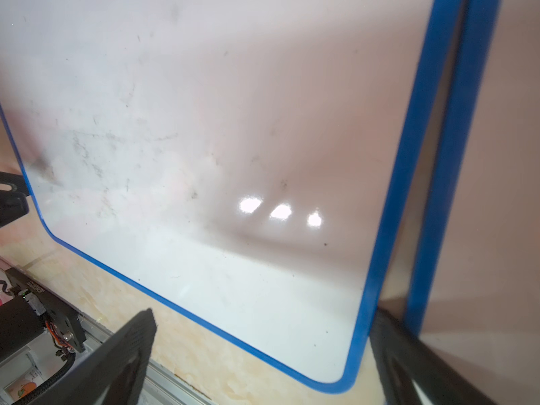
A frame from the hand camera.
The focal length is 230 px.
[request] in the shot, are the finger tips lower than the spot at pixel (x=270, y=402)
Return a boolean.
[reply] False.
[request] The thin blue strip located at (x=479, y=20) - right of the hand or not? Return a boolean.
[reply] True
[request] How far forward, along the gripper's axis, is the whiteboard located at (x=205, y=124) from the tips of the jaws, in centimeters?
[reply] 3.7 cm.
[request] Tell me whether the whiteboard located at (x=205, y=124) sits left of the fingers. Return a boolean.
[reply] True
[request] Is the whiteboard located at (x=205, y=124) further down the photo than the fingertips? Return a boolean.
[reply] False.
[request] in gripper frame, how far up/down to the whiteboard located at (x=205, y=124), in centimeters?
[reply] 7.1 cm up.
